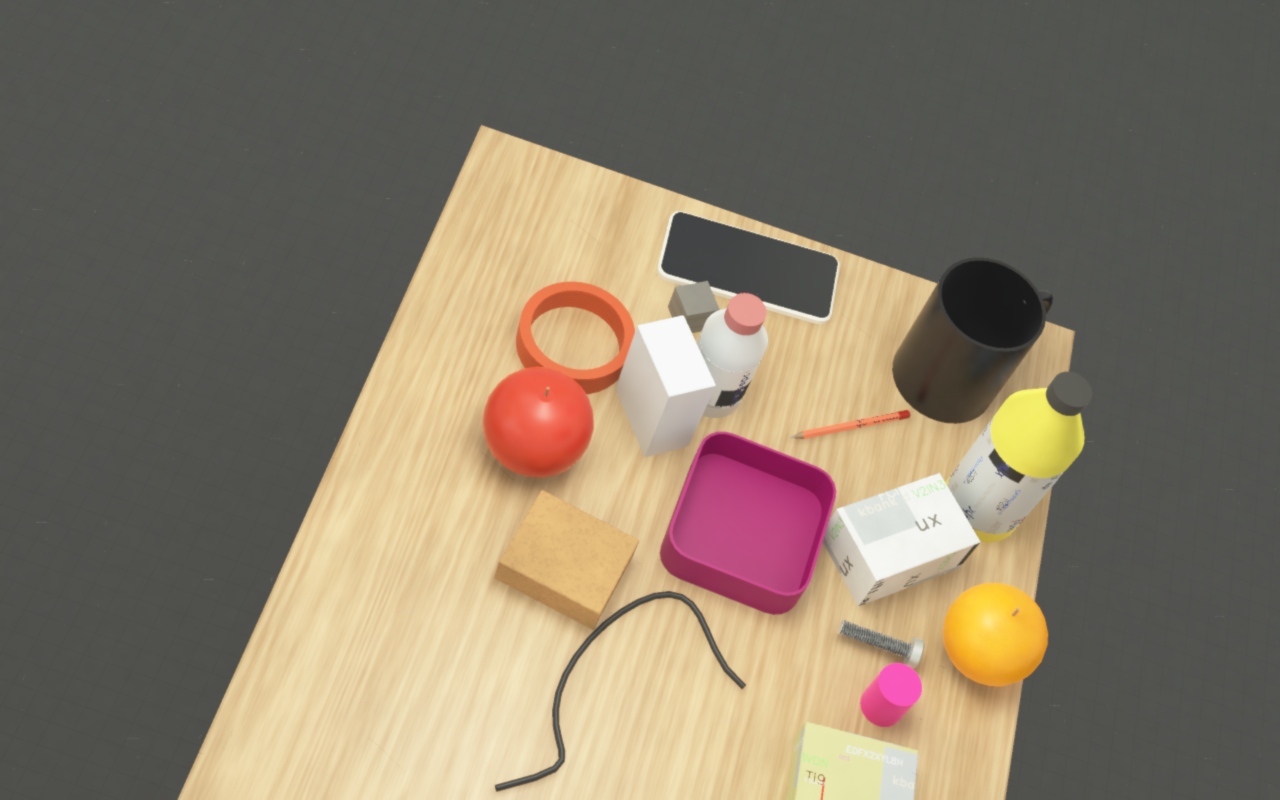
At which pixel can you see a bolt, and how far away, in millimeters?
(885,642), 1227 millimeters

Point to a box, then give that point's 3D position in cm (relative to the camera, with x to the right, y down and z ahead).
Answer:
[566,559], at (-5.4, 11.6, 119.7)

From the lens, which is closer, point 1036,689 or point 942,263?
point 1036,689

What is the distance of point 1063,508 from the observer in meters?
2.44

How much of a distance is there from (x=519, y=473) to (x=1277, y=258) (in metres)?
1.98

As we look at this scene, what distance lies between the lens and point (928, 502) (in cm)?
126.3

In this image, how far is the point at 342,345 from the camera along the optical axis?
2338mm

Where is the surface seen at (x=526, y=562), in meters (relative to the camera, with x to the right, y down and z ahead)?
(-0.082, 0.118, 1.189)

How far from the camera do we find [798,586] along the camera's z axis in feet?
4.11

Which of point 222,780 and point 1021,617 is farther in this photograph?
point 1021,617

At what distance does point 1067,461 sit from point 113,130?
1.72 metres

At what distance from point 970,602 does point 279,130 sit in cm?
162.9

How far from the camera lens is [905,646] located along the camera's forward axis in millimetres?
1228

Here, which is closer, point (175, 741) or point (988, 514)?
point (988, 514)

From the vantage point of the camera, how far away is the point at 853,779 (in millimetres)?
1153

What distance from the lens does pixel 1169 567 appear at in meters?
2.42

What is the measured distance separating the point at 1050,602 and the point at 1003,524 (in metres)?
1.12

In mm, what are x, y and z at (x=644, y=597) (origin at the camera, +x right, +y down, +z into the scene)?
(3, 147, 1220)

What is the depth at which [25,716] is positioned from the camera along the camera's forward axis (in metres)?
1.98
